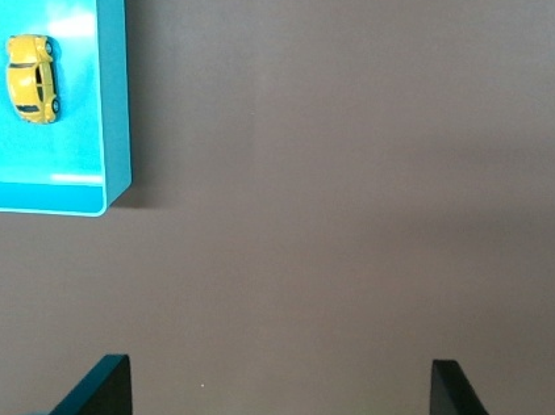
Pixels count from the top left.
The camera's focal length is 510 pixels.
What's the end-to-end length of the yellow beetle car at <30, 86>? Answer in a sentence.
It measures roughly 10.3 cm.
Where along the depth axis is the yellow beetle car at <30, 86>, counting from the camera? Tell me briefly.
Depth: 59.2 cm.
